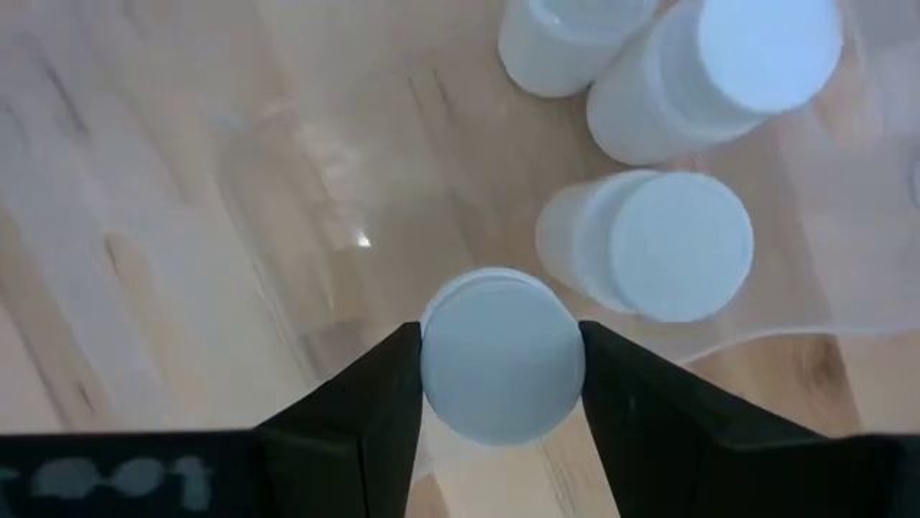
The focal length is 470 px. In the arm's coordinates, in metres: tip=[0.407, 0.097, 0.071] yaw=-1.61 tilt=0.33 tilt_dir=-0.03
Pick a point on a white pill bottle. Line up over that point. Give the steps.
White pill bottle: pixel (502, 354)
Going straight down, the gripper lands at: (506, 344)
Gap right in the image: about -0.002 m
Gap up in the image: about 0.000 m
Image right, in the arm's axes = (cos(yaw), sin(yaw)) = (cos(-1.61), sin(-1.61)) = (-0.039, -0.999)
Image up, in the arm's axes = (-sin(yaw), cos(yaw)) = (0.999, -0.039)
Move = gap right * image right + gap up * image up = -0.002 * (-0.039, -0.999) + 0.000 * (0.999, -0.039) = (0.000, 0.002) m
Target = tip + move = (0.407, 0.097) + (0.000, 0.002) = (0.407, 0.099) m
Distance to move = sqrt(0.000^2 + 0.002^2) = 0.002 m
Lined up already (within 0.02 m)? 0.002 < 0.02, so yes
